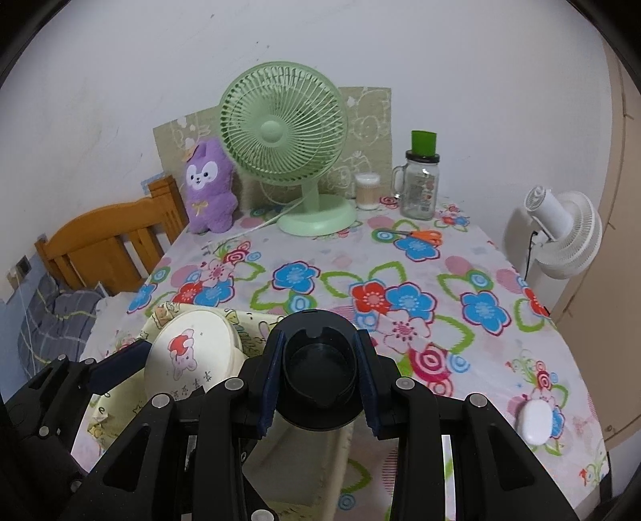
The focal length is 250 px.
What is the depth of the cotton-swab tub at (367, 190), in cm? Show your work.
Actual span: about 8.5 cm
Opposite edges: (366, 172), (369, 210)
Apparent span = sqrt((369 - 366)^2 + (210 - 172)^2) = 38 px
Distance from the camera = focal length * actual span / apparent span = 250 * 8.5 / 38 = 55.9 cm
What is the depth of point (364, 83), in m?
0.422
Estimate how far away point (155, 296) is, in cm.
37.4
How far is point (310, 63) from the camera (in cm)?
39.0
